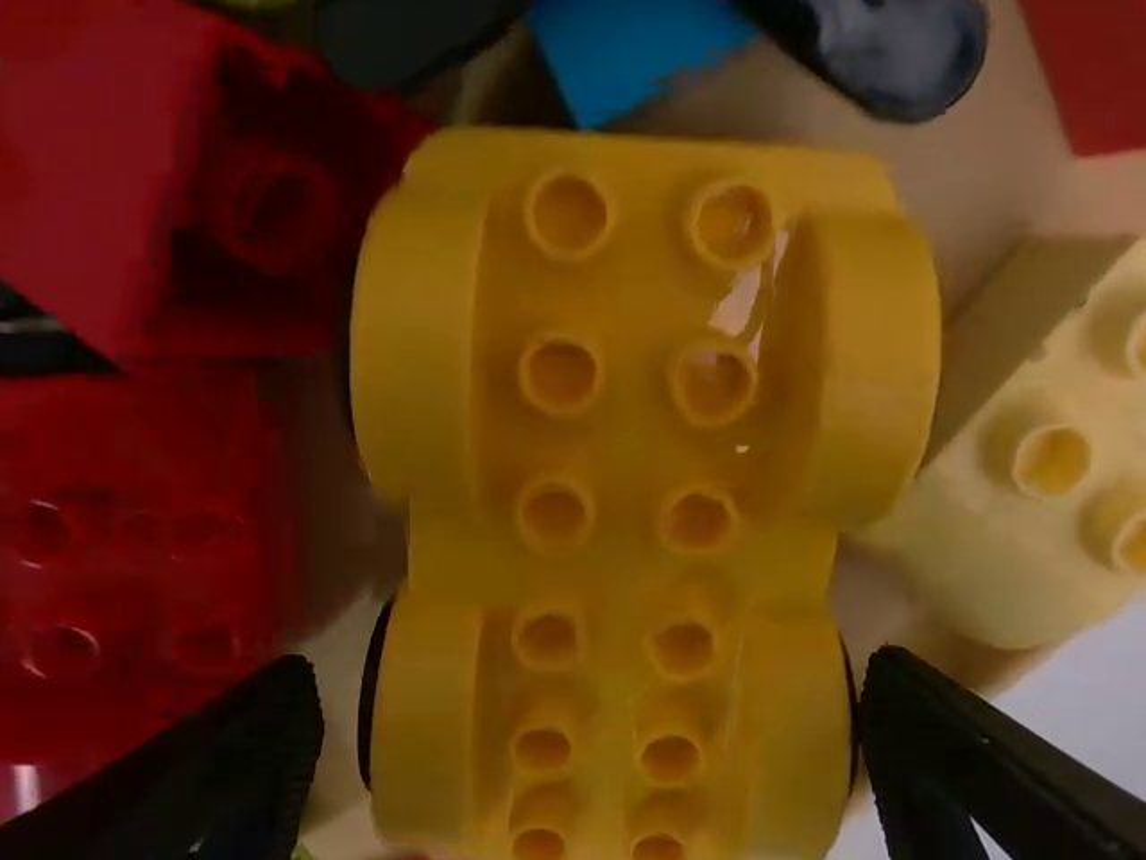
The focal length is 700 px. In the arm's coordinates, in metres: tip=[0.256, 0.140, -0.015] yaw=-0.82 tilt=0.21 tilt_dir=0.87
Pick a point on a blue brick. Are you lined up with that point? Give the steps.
Blue brick: at (636, 45)
Where the gripper would land: (591, 690)
Offset right in the image: about 0.004 m
Offset up in the image: about 0.077 m
Image right, in the arm's axes = (cos(yaw), sin(yaw)) = (cos(-0.82), sin(-0.82)) = (0.682, -0.731)
Image up, in the arm's axes = (-sin(yaw), cos(yaw)) = (0.731, 0.682)
Move = offset right * image right + offset up * image up = 0.004 * (0.682, -0.731) + 0.077 * (0.731, 0.682) = (0.059, 0.050) m
New position = tip + move = (0.256, 0.140) + (0.059, 0.050) = (0.315, 0.190) m
Distance to move = sqrt(0.059^2 + 0.050^2) = 0.077 m
Lined up (within 0.02 m)? 0.077 >= 0.02, so no
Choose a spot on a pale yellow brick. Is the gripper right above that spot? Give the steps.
Pale yellow brick: at (1048, 439)
Where the gripper would land: (591, 690)
Offset right in the image: about 0.051 m
Offset up in the image: about 0.037 m
Image right, in the arm's axes = (cos(yaw), sin(yaw)) = (cos(-0.82), sin(-0.82)) = (0.682, -0.731)
Image up, in the arm's axes = (-sin(yaw), cos(yaw)) = (0.731, 0.682)
Move = offset right * image right + offset up * image up = 0.051 * (0.682, -0.731) + 0.037 * (0.731, 0.682) = (0.062, -0.012) m
New position = tip + move = (0.256, 0.140) + (0.062, -0.012) = (0.318, 0.128) m
Distance to move = sqrt(0.062^2 + (-0.012)^2) = 0.063 m
Lined up (within 0.02 m)? 0.063 >= 0.02, so no
